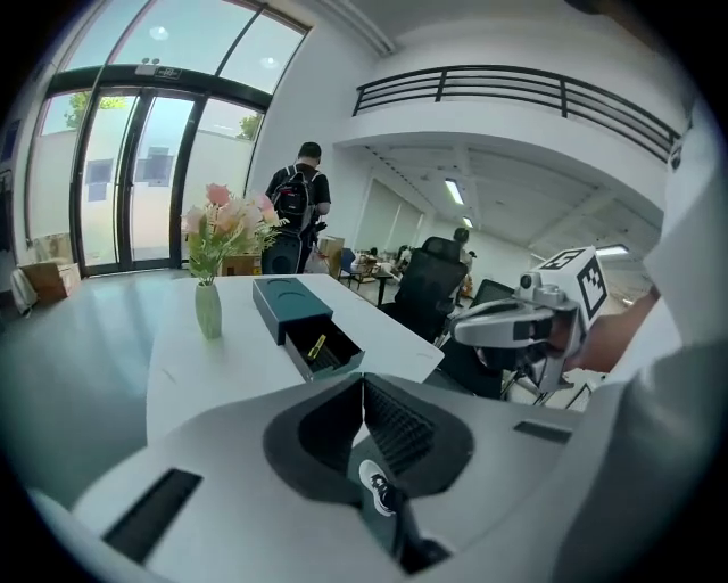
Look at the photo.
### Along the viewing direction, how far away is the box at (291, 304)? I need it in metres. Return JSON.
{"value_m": 0.424}

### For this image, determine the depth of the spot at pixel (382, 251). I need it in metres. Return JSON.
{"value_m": 4.922}

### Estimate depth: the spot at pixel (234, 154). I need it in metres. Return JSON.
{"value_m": 1.757}

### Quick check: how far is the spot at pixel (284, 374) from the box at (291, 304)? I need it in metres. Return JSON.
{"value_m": 0.179}

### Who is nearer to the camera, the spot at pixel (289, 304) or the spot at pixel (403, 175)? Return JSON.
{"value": "spot at pixel (289, 304)"}

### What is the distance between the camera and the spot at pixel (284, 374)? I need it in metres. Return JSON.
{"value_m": 0.305}

